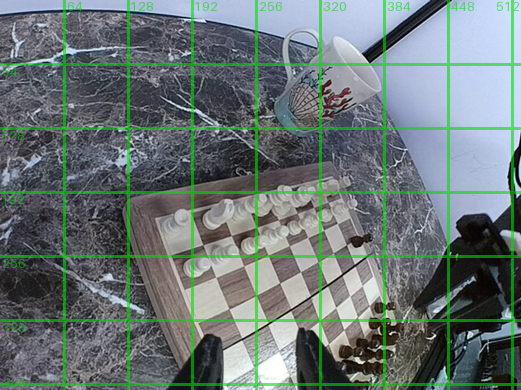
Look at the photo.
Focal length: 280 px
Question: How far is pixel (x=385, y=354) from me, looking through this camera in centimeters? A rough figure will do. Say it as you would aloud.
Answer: Twenty-six centimetres.

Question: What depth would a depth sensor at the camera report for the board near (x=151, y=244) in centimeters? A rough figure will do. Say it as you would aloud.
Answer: Twenty-one centimetres.

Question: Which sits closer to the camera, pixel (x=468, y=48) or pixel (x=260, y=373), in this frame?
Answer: Pixel (x=260, y=373).

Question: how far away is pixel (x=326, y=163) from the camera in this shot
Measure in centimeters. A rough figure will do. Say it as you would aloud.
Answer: Thirty-eight centimetres.

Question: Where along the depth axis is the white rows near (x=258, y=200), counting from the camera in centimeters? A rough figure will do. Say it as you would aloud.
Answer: Twenty-three centimetres.

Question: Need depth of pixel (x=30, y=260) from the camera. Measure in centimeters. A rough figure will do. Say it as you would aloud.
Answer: Seventeen centimetres.

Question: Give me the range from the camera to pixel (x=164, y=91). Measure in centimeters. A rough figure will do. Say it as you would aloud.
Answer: Thirty centimetres.

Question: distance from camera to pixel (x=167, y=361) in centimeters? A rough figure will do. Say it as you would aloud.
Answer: Twenty centimetres.

